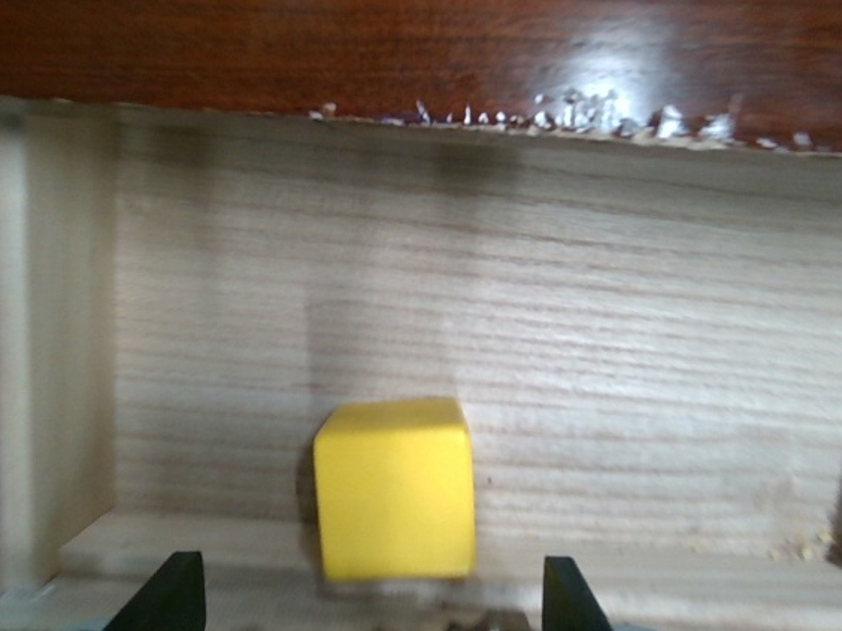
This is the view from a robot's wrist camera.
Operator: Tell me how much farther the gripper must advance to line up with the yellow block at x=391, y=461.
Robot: About 2.2 cm.
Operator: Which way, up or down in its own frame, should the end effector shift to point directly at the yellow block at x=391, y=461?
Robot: Up.
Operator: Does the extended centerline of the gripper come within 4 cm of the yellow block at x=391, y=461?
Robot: Yes.
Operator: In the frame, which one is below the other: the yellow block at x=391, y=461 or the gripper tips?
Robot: The gripper tips.
